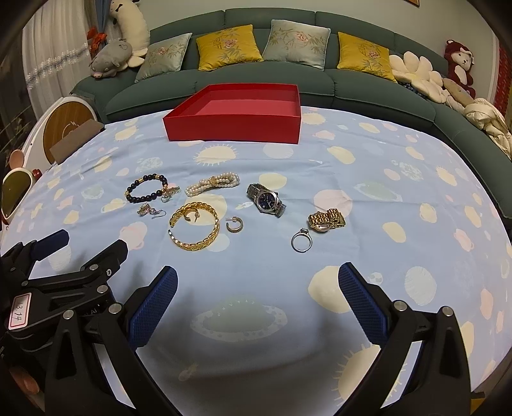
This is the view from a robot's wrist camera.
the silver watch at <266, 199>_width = 26 mm
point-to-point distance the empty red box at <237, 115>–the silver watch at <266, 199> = 157 mm
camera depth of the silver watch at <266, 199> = 212 mm
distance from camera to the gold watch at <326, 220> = 190 mm
